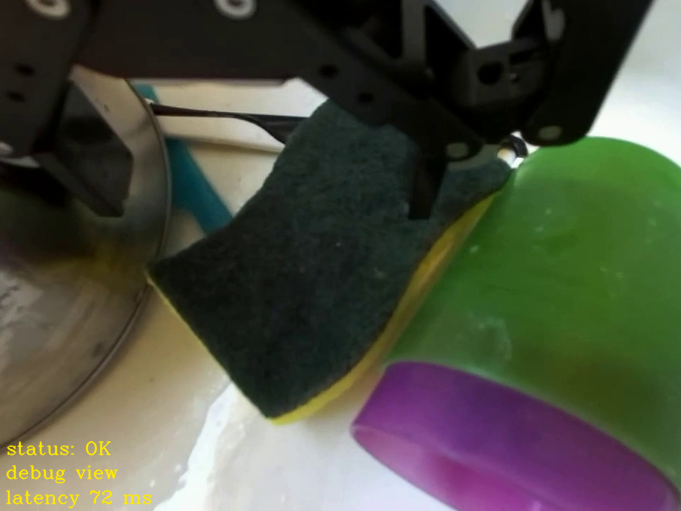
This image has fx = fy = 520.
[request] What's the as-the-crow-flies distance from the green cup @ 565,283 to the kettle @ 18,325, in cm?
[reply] 15.4 centimetres
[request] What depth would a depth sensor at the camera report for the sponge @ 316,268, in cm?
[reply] 16.0 centimetres
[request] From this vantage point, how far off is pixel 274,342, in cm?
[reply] 15.3 centimetres
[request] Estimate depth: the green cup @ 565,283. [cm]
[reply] 11.8 centimetres
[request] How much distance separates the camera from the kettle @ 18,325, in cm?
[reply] 16.1 centimetres
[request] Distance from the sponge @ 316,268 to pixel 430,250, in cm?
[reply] 3.6 centimetres
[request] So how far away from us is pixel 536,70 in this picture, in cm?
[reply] 9.6 centimetres
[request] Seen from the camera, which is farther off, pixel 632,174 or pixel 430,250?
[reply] Pixel 430,250
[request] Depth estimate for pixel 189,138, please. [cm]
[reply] 22.8 centimetres
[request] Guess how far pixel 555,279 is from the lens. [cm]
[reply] 11.9 centimetres
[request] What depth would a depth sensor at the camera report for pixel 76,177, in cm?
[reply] 13.6 centimetres
